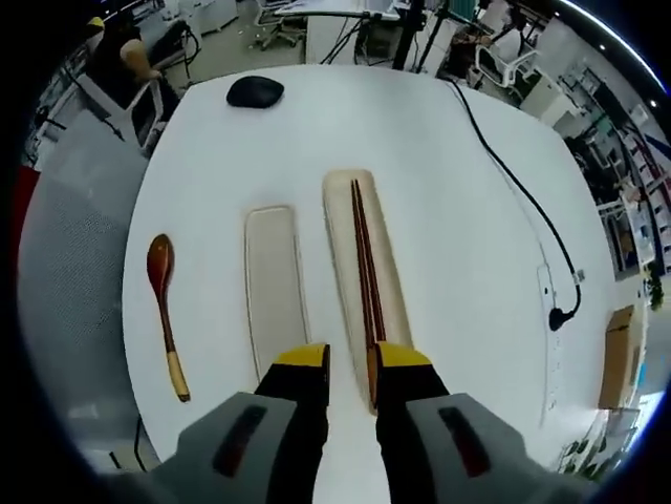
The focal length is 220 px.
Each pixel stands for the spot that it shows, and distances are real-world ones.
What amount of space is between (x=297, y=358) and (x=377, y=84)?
1.396 ft

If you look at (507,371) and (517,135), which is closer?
(507,371)

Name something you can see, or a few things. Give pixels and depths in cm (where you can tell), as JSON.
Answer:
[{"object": "black mouse", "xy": [255, 91], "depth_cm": 25.5}, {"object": "long beige case tray", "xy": [341, 235], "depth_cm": 21.5}, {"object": "brown wooden spoon", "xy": [165, 315], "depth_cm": 16.4}, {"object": "black cable", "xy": [514, 179]}, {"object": "grey mesh chair", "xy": [63, 231]}]

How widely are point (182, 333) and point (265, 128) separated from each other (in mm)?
269

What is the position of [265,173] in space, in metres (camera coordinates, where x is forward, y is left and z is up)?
(0.233, 0.092, 0.083)

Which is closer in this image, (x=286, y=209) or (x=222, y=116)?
(x=286, y=209)

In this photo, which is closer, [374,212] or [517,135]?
[374,212]

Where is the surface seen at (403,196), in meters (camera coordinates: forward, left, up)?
(0.244, -0.065, 0.056)

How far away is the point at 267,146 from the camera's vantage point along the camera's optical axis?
0.247 meters

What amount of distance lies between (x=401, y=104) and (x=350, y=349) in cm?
36.4

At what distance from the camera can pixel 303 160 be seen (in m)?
0.245

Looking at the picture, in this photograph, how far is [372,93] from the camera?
31.0 centimetres

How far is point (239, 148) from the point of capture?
0.242 metres

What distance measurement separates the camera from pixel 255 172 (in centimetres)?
23.2

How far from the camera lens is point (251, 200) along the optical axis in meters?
0.220

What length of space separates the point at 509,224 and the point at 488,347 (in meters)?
0.175

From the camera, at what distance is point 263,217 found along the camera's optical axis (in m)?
0.215

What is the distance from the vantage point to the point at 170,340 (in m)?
0.157
